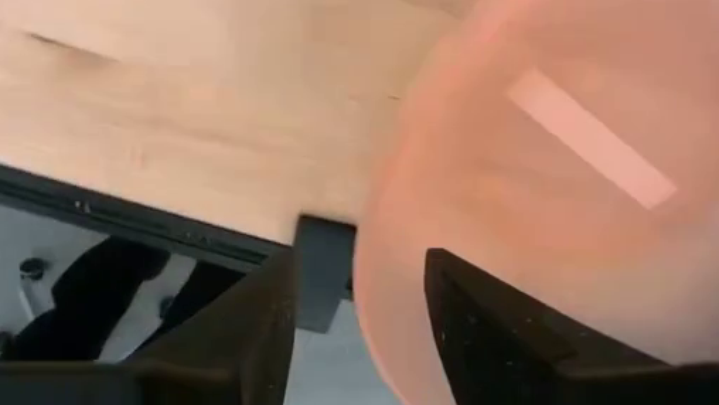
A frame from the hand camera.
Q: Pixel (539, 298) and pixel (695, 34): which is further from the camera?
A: Pixel (539, 298).
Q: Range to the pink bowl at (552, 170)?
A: ~17.0 centimeters.
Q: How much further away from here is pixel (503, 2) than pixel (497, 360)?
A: ~6.2 centimeters.
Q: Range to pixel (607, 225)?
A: ~18.3 centimeters.
